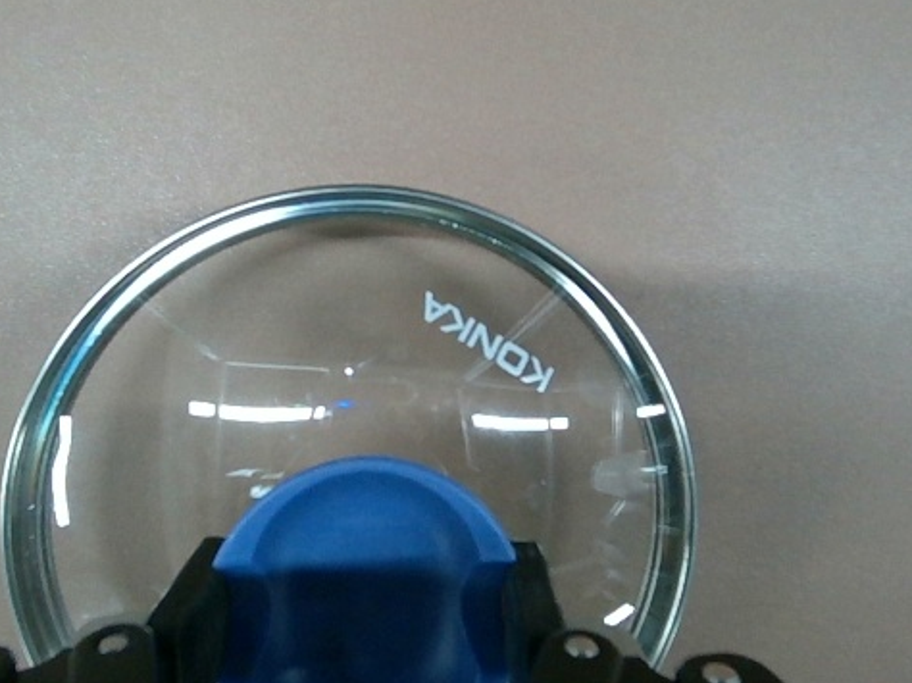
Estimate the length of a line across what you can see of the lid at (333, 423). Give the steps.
Physical size ≈ 16.4 cm
Opposite edges: (18, 423), (684, 425)
Size in pixels = sqrt((684 - 18)^2 + (425 - 423)^2) = 666 px
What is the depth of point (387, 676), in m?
0.139
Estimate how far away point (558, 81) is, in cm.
22.1
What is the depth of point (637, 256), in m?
0.227
